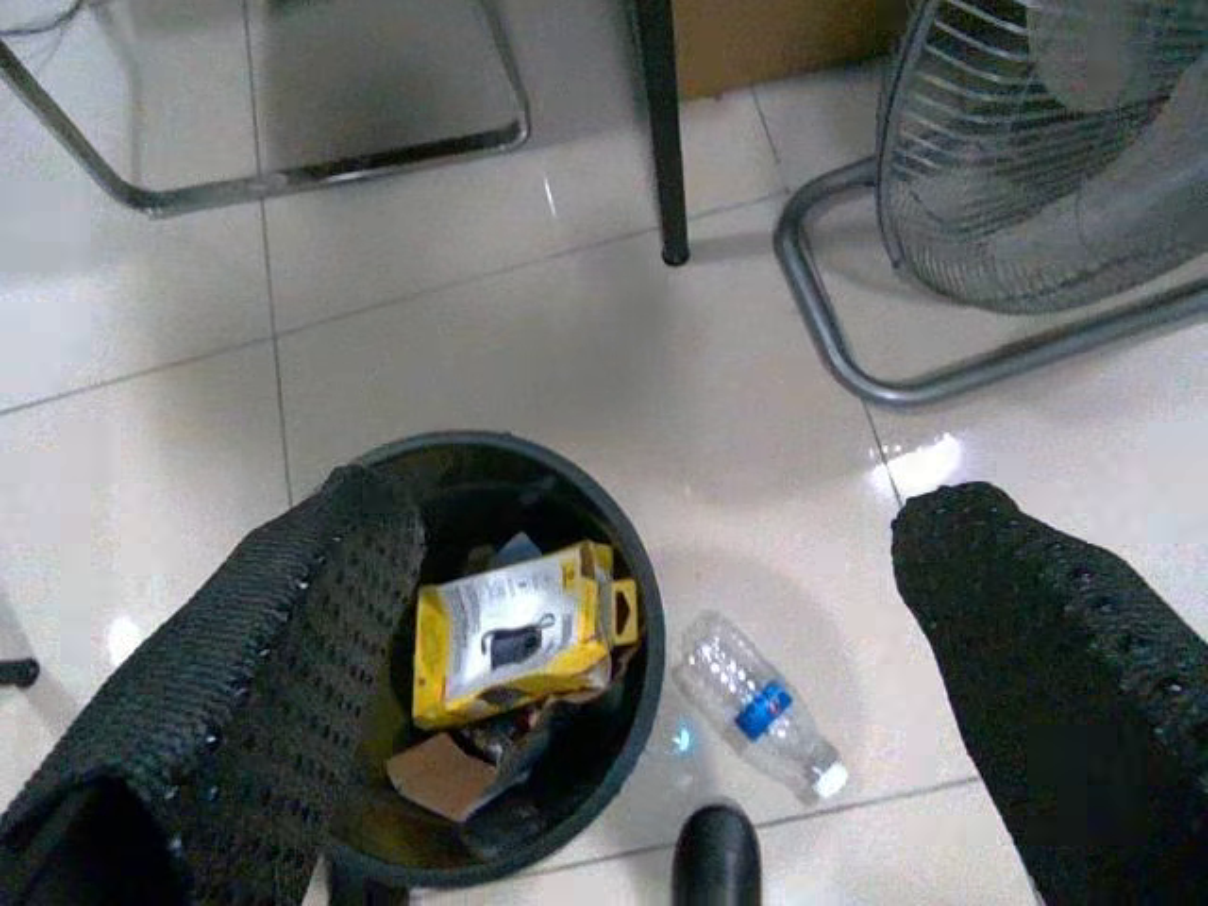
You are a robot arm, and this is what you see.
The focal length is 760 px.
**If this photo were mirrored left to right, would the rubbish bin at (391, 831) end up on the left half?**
No.

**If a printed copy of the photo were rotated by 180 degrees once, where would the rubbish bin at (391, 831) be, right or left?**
Right.

